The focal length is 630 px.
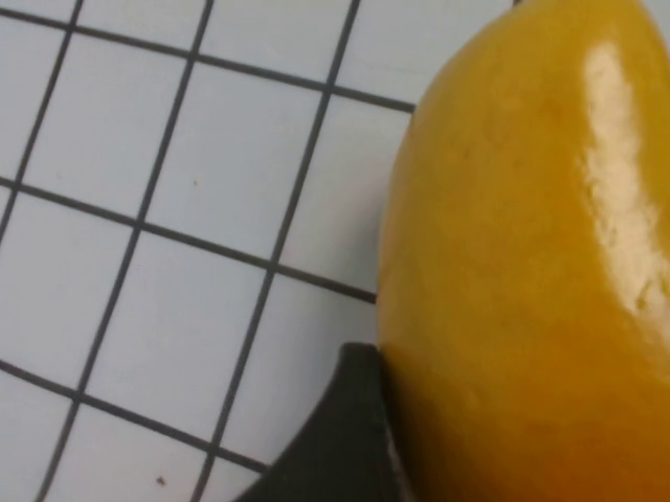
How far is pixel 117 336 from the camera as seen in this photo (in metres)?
0.167

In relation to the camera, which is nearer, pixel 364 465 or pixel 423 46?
pixel 364 465

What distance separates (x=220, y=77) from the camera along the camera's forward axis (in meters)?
0.164

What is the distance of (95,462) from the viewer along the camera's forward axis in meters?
0.166

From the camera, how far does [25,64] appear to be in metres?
0.177

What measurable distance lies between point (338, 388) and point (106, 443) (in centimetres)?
10.0

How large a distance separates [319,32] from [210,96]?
0.032 m

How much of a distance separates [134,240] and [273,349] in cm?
5.0

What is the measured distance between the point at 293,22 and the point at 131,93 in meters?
0.047

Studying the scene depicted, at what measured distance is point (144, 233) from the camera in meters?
0.171

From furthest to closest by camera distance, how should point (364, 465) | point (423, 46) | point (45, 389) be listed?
point (45, 389), point (423, 46), point (364, 465)

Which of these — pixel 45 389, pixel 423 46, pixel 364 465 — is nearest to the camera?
pixel 364 465

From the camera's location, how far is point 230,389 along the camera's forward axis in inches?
6.31

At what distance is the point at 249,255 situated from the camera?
16.2cm

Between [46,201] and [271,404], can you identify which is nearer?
[271,404]

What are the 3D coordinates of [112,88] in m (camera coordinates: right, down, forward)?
(-0.059, -0.046, 0.171)

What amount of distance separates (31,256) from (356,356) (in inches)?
4.40

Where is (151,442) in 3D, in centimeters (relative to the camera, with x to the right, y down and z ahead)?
(-4.6, 4.7, 16.3)

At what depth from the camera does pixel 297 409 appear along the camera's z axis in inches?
6.05

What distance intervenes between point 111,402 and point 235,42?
3.92 inches

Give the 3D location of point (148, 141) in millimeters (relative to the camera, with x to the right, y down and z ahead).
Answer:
(-48, -31, 168)

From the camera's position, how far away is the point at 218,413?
161mm

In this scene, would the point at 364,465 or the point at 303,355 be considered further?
the point at 303,355
